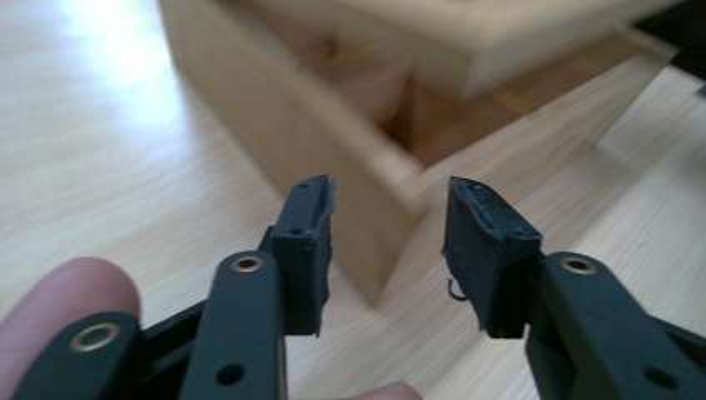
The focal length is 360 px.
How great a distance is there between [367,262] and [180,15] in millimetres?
179

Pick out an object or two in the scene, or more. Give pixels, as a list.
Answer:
- lid (467, 42)

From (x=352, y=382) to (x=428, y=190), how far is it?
0.280 feet

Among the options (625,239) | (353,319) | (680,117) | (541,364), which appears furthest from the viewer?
(680,117)

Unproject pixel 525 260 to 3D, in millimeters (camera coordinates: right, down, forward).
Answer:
(35, 12, 73)

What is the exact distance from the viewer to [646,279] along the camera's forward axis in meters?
0.20

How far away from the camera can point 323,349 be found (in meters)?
0.15

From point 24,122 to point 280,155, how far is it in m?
0.16

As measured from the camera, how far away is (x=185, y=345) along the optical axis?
0.215 ft

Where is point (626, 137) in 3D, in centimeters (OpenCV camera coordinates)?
(22.0, -5.1, 28.8)

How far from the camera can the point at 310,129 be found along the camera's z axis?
0.14m

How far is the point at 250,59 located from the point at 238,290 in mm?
128

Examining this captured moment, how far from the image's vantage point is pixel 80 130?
20.7 cm

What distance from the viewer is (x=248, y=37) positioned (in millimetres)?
155

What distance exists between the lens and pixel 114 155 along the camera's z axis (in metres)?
0.20

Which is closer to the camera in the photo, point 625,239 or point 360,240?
point 360,240

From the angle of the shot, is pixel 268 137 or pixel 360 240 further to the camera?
pixel 268 137

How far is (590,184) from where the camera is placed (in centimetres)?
24.5
